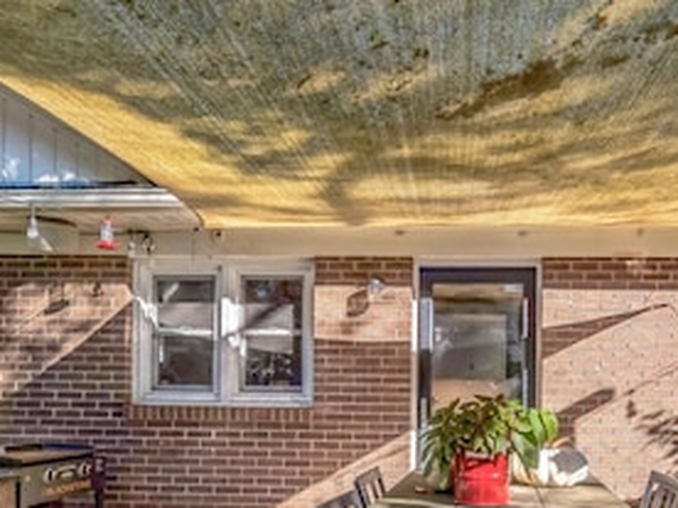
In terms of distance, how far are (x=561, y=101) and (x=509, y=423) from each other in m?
1.27

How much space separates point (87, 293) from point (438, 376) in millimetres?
2682

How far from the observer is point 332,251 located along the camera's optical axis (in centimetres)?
593

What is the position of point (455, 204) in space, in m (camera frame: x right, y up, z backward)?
(0.63, 0.26, -4.23)

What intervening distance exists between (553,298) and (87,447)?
3.59 metres

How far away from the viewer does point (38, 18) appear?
239 cm

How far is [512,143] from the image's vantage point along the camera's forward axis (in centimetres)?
315

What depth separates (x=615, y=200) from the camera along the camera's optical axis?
3982mm

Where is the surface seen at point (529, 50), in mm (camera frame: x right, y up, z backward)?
(569, 602, -2337)

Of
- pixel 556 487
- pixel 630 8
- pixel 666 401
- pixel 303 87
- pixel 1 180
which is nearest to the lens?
pixel 630 8

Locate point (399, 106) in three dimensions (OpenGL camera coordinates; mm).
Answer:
(223, 509, -2819)

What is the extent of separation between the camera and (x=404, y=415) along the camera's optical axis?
5.66 m

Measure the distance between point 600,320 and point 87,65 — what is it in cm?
392

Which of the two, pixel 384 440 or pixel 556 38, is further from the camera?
pixel 384 440

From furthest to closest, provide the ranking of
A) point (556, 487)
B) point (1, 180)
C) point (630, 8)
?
1. point (1, 180)
2. point (556, 487)
3. point (630, 8)

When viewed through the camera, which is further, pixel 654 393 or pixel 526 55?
pixel 654 393

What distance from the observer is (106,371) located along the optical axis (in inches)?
245

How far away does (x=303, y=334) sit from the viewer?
19.9 feet

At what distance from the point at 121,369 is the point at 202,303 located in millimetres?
750

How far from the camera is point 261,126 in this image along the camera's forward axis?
3.10 metres

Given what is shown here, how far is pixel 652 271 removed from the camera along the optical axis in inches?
212

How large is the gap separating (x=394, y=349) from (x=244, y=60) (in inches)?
139

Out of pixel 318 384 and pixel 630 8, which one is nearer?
pixel 630 8
